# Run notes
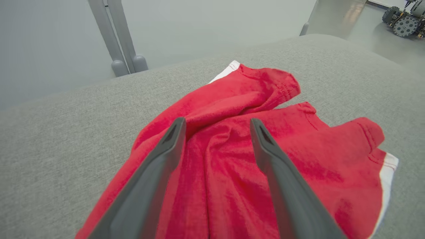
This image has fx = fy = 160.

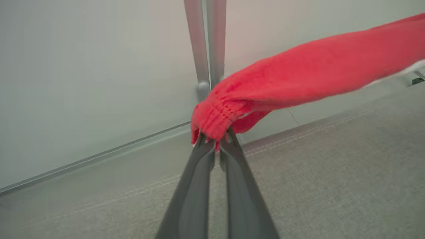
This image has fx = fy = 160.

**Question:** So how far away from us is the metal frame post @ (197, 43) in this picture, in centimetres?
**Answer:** About 34.2 centimetres.

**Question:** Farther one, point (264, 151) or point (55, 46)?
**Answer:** Point (55, 46).

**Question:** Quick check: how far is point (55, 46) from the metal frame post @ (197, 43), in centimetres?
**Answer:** About 24.8 centimetres.

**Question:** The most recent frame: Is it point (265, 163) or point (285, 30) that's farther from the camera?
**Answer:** Point (285, 30).

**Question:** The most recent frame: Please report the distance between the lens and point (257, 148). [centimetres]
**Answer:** About 21.1 centimetres.

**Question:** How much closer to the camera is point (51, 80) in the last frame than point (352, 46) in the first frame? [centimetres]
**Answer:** 12.7 centimetres.

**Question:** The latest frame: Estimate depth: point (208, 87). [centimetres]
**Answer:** About 44.6 centimetres.

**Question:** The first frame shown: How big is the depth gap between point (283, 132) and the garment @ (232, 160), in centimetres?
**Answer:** About 2.5 centimetres.

